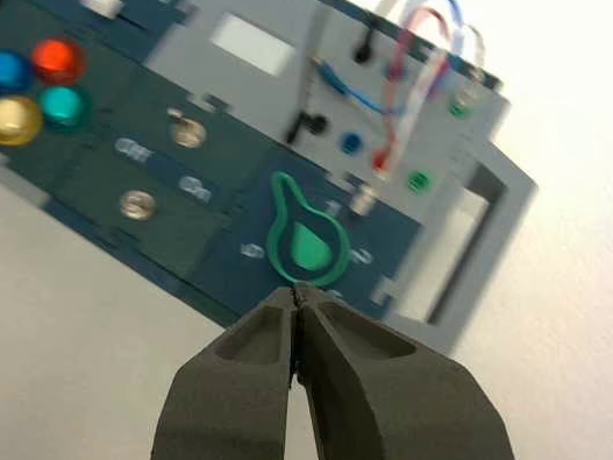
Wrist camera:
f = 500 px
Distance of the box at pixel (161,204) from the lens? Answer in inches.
11 inches
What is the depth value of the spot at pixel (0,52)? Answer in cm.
30 centimeters
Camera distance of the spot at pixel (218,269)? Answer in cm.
28 centimeters
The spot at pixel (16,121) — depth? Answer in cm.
29 centimeters
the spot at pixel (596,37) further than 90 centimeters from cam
no
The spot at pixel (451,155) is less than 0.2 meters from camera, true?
no
